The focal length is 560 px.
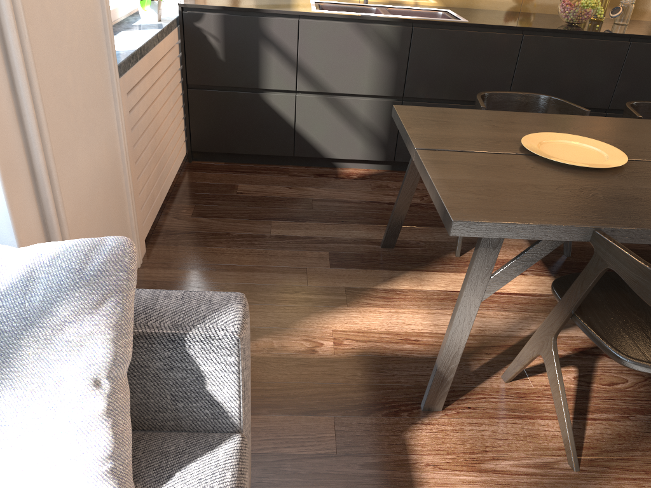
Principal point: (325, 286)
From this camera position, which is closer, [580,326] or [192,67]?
[580,326]

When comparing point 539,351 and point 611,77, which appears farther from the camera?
point 611,77

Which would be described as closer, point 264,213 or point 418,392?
point 418,392

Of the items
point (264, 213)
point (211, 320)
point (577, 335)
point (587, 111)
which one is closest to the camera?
point (211, 320)

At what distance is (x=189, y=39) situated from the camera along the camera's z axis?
3093 mm

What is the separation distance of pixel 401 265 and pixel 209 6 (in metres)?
1.75

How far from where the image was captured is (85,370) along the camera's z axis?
910 mm

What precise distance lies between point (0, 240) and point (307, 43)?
7.46 feet

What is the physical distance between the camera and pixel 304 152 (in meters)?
3.47

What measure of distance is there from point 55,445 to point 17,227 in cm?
67

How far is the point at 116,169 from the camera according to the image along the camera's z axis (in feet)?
6.89

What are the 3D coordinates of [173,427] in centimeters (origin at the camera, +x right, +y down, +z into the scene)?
(-31, 29, 116)

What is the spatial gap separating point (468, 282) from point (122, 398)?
1.03 m

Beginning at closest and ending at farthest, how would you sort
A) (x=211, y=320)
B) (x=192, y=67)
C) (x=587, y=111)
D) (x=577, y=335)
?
(x=211, y=320), (x=577, y=335), (x=587, y=111), (x=192, y=67)

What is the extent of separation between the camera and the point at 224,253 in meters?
2.57

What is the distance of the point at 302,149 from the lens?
3.46 meters

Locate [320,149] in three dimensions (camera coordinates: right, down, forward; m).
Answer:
(-0.03, -0.85, 3.46)

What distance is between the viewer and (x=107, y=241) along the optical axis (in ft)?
3.10

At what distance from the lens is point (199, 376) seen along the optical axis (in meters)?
1.09

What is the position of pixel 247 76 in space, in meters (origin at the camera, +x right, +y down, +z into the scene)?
(-0.44, -1.20, 3.21)

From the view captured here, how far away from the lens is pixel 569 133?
86.0 inches

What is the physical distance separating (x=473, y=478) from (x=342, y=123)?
7.75 ft

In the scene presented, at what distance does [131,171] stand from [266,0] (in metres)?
1.67
